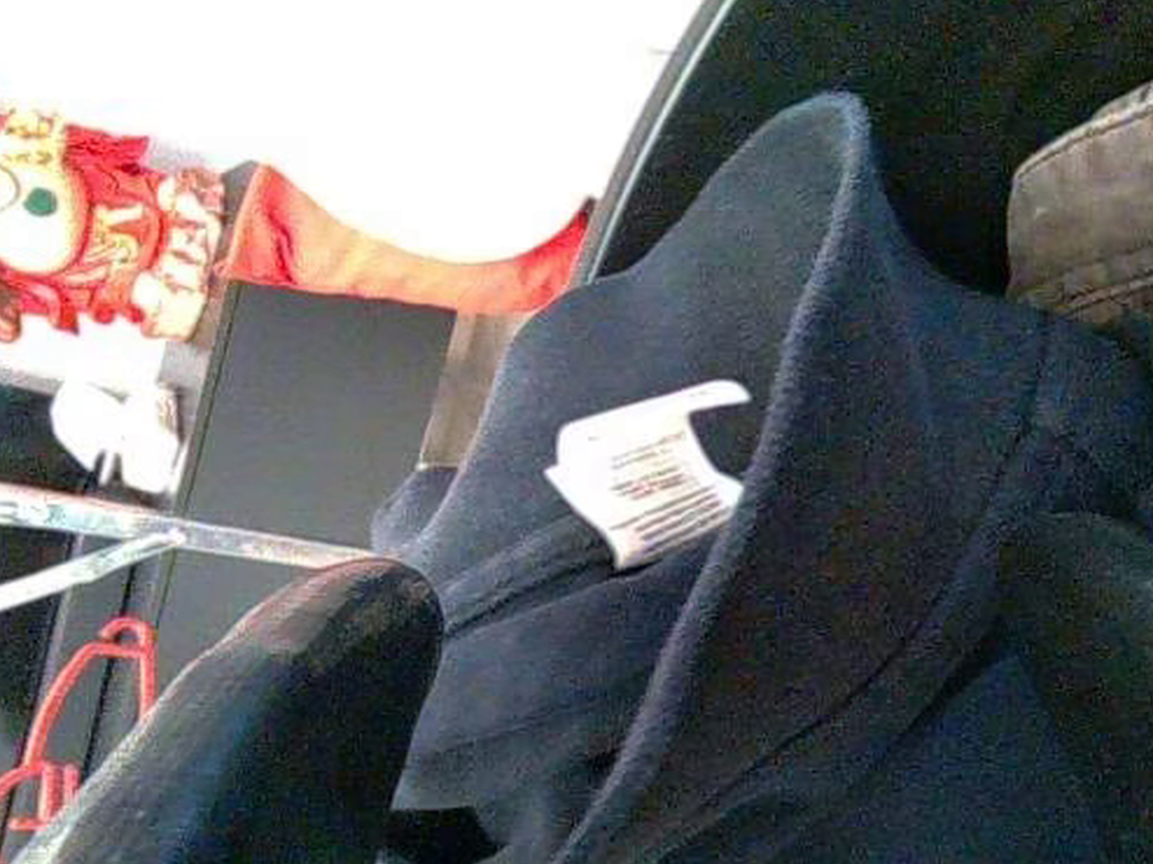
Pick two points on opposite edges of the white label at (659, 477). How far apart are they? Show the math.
Physical size ≈ 2.6 cm
Endpoints: (637, 402), (680, 545)
Size in pixels = √((680 - 637)² + (545 - 402)²) = 149 px
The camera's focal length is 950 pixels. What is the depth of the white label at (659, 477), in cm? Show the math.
Depth = focal length × physical size / size in pixels = 950 × 2.6 / 149 = 16.6 cm
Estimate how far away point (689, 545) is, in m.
0.155
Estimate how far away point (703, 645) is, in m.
0.102
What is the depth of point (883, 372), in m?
0.122
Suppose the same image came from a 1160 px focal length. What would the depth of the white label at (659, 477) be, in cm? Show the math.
Depth = focal length × physical size / size in pixels = 1160 × 2.6 / 149 = 20.2 cm
